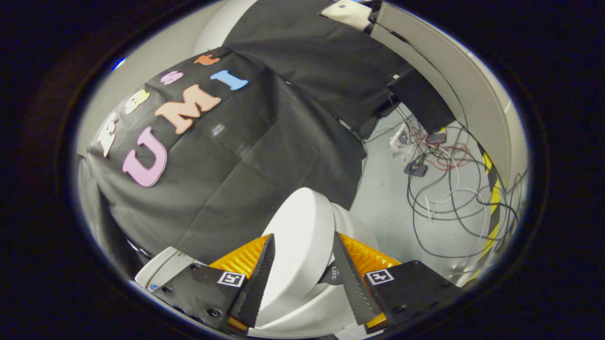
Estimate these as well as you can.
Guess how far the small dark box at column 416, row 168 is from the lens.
55.6 cm

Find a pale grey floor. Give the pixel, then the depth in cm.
column 392, row 203, 62.0 cm

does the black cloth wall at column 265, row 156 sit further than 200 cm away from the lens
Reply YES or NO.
NO

